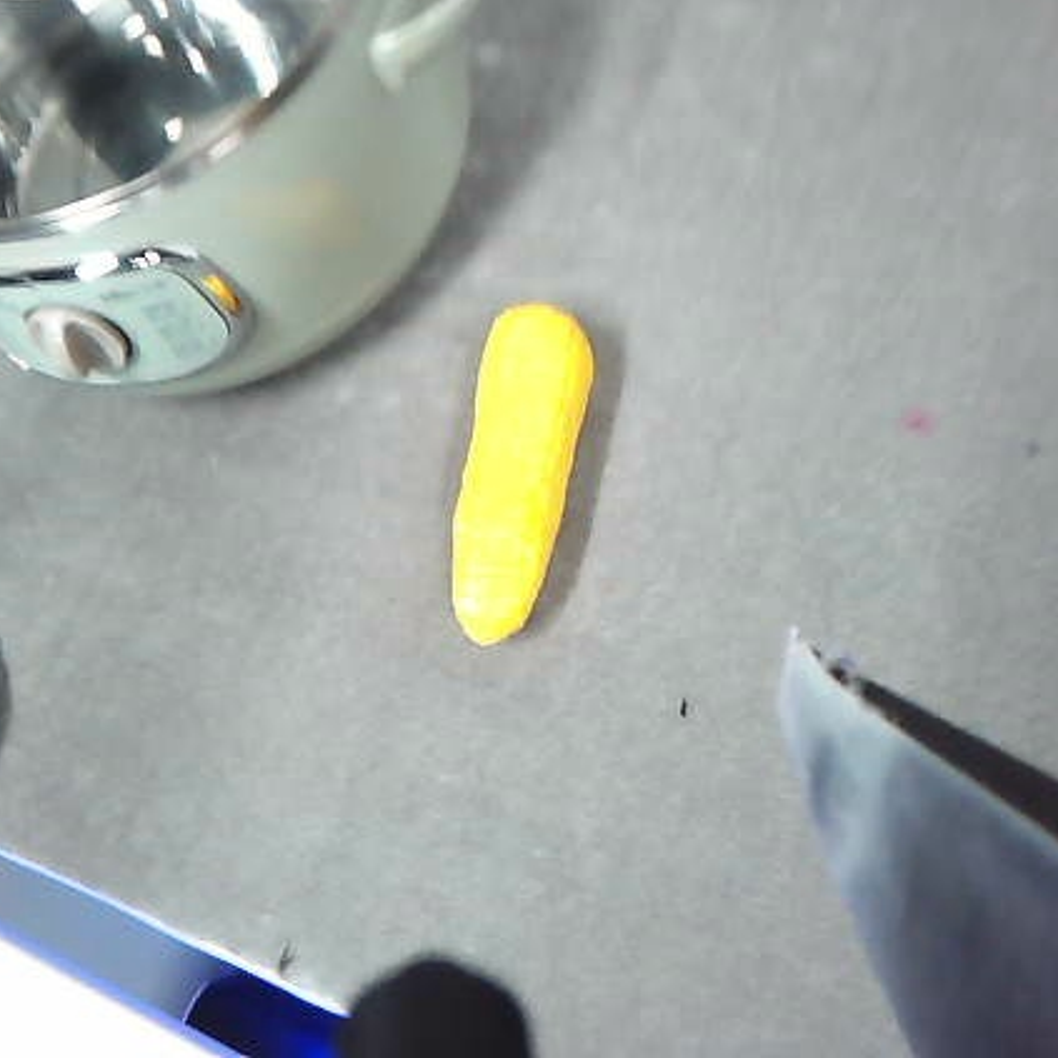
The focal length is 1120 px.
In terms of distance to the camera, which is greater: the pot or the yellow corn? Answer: The pot
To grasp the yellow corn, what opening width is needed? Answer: 37 mm
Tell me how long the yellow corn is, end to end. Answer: 128 mm
